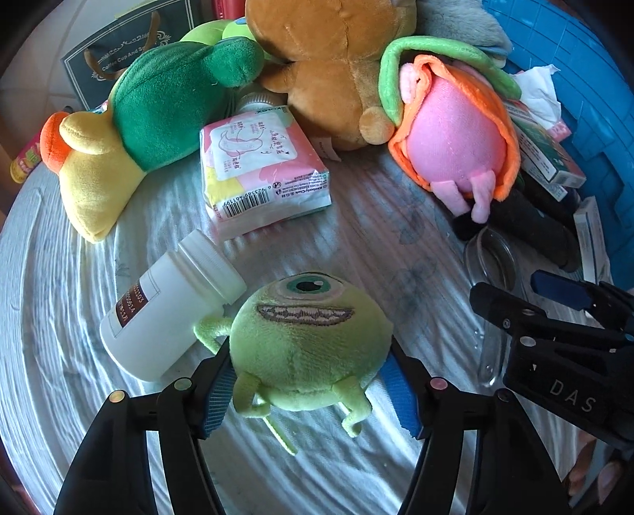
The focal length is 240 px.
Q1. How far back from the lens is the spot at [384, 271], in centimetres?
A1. 16.4 centimeters.

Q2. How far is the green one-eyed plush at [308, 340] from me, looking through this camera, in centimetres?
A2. 8.5 centimeters.

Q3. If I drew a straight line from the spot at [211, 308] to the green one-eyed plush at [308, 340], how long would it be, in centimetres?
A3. 6.1 centimeters.

